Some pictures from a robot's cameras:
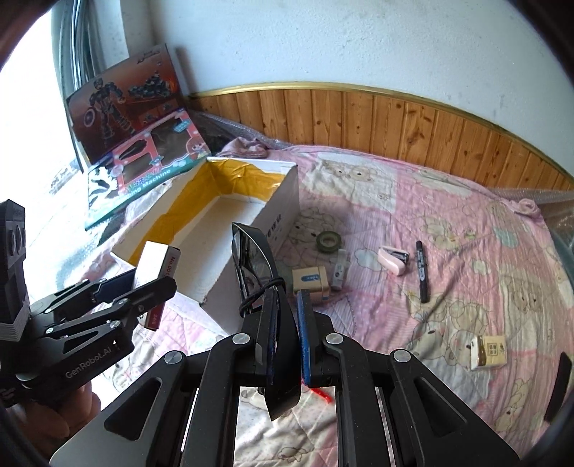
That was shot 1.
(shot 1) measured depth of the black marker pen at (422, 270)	33.5 cm
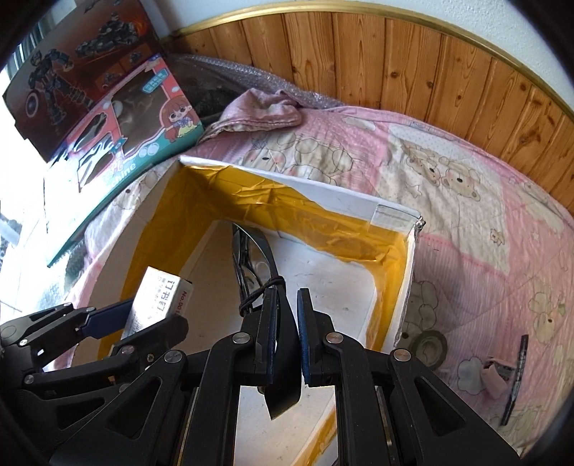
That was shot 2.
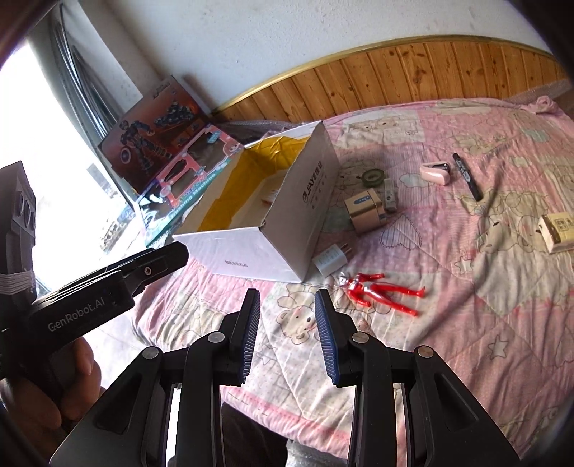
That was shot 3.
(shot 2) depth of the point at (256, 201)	20.5 cm
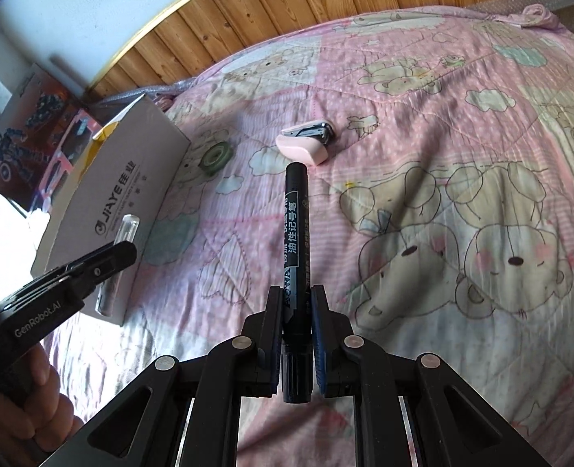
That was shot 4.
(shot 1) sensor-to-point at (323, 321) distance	9.3 cm
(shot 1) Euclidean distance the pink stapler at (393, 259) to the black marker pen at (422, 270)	6.3 cm
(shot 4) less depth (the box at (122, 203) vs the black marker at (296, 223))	The black marker
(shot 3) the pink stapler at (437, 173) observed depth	29.8 cm
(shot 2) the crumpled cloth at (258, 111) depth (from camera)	35.5 cm
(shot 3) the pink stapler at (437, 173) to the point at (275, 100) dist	63.4 cm
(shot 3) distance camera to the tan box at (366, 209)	29.9 cm
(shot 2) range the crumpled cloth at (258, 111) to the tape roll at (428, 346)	43.9 cm
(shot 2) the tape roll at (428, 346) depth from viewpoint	18.0 cm
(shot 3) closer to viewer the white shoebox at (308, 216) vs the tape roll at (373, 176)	The white shoebox
